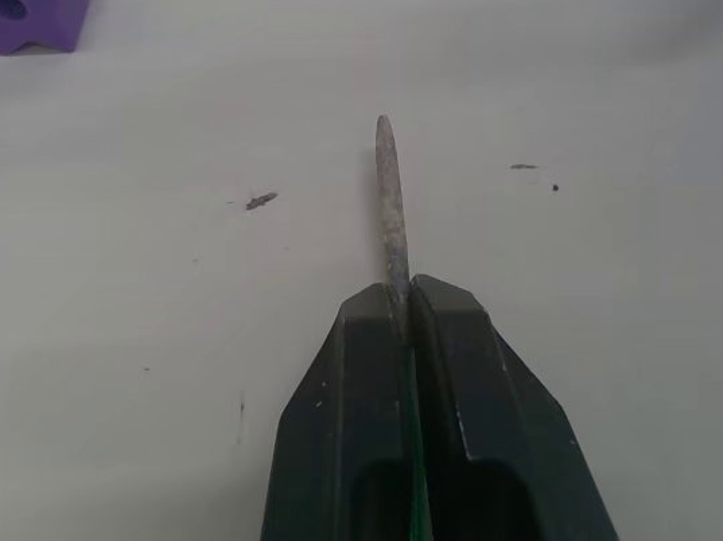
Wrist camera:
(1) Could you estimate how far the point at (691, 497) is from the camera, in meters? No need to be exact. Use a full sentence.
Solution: The distance from the camera to the point at (691, 497) is 0.09 meters.
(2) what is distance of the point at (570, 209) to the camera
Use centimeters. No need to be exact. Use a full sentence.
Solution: The estimated depth of the point at (570, 209) from the camera is 12 centimeters.
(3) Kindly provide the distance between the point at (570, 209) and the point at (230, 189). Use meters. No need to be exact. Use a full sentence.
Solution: The direct distance between the point at (570, 209) and the point at (230, 189) works out to 0.08 meters.
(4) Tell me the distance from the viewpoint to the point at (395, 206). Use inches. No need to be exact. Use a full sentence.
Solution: From the lens, the point at (395, 206) is about 5 inches away.
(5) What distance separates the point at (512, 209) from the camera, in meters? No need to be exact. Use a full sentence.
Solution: Relative to the camera, the point at (512, 209) sits at a depth of 0.12 meters.
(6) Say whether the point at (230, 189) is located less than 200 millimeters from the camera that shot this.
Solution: Yes
